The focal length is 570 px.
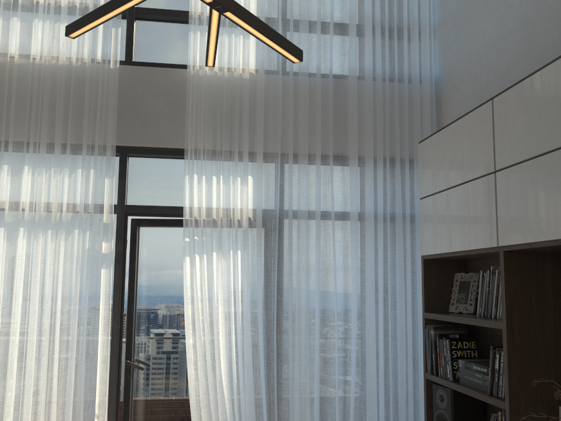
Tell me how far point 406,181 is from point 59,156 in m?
2.51

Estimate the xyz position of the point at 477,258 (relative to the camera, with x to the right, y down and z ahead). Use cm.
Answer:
(129, 32, 375)

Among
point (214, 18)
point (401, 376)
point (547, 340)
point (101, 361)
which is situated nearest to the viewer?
point (214, 18)

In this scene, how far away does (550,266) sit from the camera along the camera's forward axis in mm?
2948

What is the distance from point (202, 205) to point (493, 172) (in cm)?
194

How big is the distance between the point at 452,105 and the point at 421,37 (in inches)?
26.0

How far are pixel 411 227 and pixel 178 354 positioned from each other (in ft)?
6.64

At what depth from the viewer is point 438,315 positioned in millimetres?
3630

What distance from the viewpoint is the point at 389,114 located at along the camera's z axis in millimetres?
4499

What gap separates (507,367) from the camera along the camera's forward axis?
2847 mm

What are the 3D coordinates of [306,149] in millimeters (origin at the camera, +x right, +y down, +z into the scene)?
(193, -449, 4199)

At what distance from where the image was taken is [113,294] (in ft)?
13.4

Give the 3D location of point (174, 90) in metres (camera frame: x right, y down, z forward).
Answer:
(-0.80, -0.90, 4.29)

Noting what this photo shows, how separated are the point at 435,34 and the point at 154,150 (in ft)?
7.92

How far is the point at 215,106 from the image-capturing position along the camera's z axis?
4254 mm

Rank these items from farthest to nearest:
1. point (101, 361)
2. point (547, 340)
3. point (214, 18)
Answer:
point (101, 361)
point (547, 340)
point (214, 18)

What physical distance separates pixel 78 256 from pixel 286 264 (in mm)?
1436

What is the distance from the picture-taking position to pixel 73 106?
3.99 metres

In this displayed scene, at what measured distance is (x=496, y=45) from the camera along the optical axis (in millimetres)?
3674

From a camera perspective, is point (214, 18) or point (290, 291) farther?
point (290, 291)

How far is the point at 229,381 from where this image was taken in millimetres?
3801

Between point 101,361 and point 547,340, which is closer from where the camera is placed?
point 547,340
